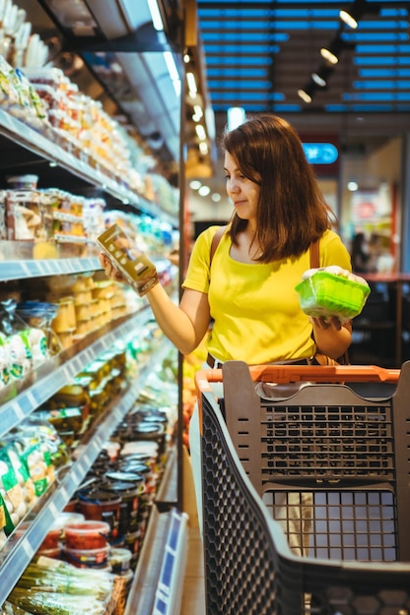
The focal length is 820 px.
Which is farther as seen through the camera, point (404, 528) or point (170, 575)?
point (170, 575)

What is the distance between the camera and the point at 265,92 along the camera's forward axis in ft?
41.3

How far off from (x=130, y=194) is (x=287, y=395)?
1.95 metres

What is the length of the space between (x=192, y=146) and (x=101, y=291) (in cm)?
488

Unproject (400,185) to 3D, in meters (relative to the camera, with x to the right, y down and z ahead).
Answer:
(3.35, -2.09, 14.06)

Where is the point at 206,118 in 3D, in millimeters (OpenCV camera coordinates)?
(12, -1520, 6595)

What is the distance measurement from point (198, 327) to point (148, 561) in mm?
1251

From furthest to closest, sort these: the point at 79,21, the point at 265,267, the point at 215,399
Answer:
the point at 79,21, the point at 265,267, the point at 215,399

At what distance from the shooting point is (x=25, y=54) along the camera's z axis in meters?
2.77

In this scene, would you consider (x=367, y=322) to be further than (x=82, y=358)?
Yes

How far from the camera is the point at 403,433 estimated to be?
1589mm

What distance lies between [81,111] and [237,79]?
32.2 ft

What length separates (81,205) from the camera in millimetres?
2953

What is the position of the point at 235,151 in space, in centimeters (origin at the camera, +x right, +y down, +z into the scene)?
(8, -39, 206)

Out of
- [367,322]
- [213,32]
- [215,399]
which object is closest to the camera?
[215,399]

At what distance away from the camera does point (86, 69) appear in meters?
3.66

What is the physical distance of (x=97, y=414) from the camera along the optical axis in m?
3.18

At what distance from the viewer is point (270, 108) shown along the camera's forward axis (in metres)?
12.7

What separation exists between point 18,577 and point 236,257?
3.09 ft

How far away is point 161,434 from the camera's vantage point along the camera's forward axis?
403cm

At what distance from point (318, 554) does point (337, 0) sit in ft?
38.0

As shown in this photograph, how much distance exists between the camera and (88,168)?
8.86 feet
